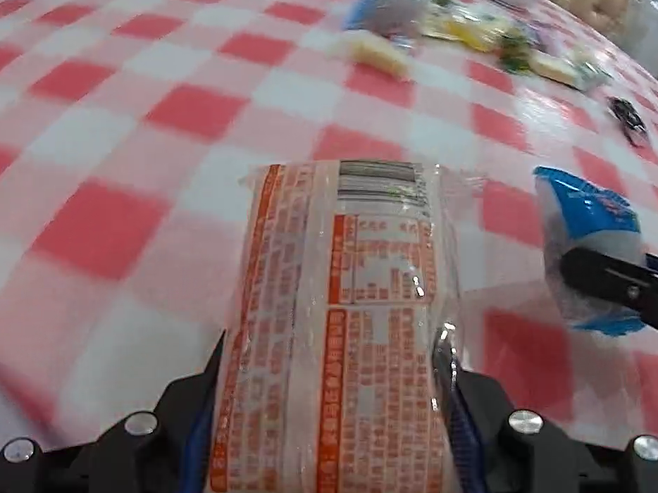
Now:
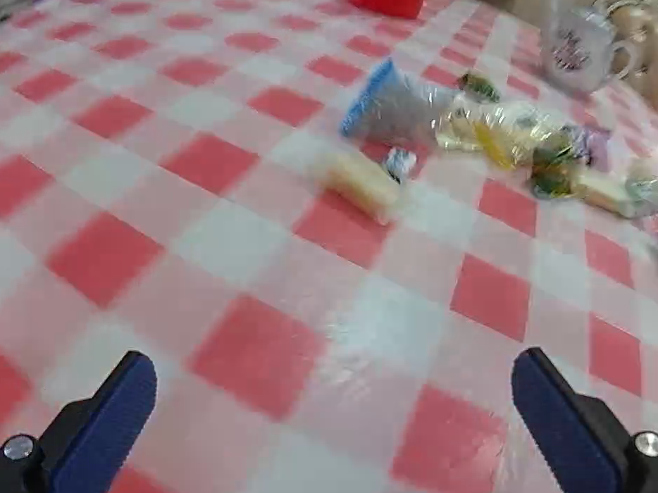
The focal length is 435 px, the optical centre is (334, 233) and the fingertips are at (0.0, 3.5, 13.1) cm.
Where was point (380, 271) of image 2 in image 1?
[418, 110]
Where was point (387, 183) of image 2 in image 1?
[402, 55]
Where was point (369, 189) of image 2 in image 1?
[394, 56]
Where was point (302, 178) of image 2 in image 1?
[333, 55]
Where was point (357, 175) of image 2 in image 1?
[381, 48]
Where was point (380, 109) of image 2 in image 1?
[383, 4]
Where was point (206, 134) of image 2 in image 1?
[240, 31]
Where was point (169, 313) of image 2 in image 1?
[274, 139]
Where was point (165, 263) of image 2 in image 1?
[252, 110]
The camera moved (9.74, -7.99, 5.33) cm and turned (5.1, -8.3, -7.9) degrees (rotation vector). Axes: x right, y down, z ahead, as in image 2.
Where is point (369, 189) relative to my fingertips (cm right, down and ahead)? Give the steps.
Same point in image 1: (394, 56)
Lens distortion: small
Without the rotation = (394, 56) rotated by (-5.1, 8.3, 7.9) degrees = (478, 109)
Parallax in x = 478 - 369 = 109 px
Pixels from centre = 478 - 334 = 144 px
Depth = (focal length · move right - pixels from centre · move ahead) / parallax = (435 · 9.74 - 144 · 5.33) / 109 = (4236.9 - 767.52) / 109 = 3469.38 / 109 = 31.8 cm
Right of the camera = (x - centre x) · depth / focal length = (369 - 334) · 31.8 / 435 = 2.6 cm
Down from the camera = (y - centre y) · depth / focal length = (189 - 233) · 31.8 / 435 = -3.2 cm
Offset = (right, down, depth) - fingertips = (2.6, -3.2, 31.8) - (0.0, 3.5, 13.1) = (2.6, -6.7, 18.7) cm
Between the fingers? no
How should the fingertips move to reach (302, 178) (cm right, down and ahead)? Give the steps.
Same point in image 1: (333, 55)
Lens distortion: small
Without the rotation = (333, 55) rotated by (-5.1, 8.3, 7.9) degrees = (417, 102)
Parallax in x = 417 - 302 = 115 px
Pixels from centre = 417 - 334 = 83 px
Depth = (focal length · move right - pixels from centre · move ahead) / parallax = (435 · 9.74 - 83 · 5.33) / 115 = (4236.9 - 442.39) / 115 = 3794.51 / 115 = 33.0 cm
Right of the camera = (x - centre x) · depth / focal length = (302 - 334) · 33.0 / 435 = -2.4 cm
Down from the camera = (y - centre y) · depth / focal length = (178 - 233) · 33.0 / 435 = -4.2 cm
Offset = (right, down, depth) - fingertips = (-2.4, -4.2, 33.0) - (0.0, 3.5, 13.1) = (-2.4, -7.7, 19.9) cm
Between the fingers? no
